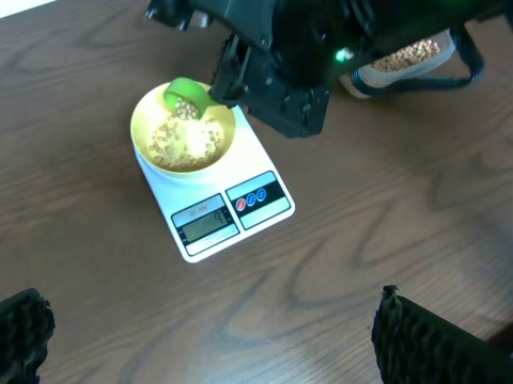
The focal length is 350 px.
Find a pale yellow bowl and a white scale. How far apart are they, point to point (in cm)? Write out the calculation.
Pale yellow bowl: pixel (151, 113), depth ≈ 41.7 cm
White scale: pixel (219, 207), depth ≈ 42.2 cm
Offset in the image plane ≈ 14.0 cm
Depth offset = 42.2 − 41.7 = 0.5 cm
Total distance = √(offset in the image plane² + depth offset²) = √(14.0² + 0.5²) = 14.0 cm
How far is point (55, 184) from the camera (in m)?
0.442
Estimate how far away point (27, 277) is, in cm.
40.0
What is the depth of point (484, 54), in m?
0.559
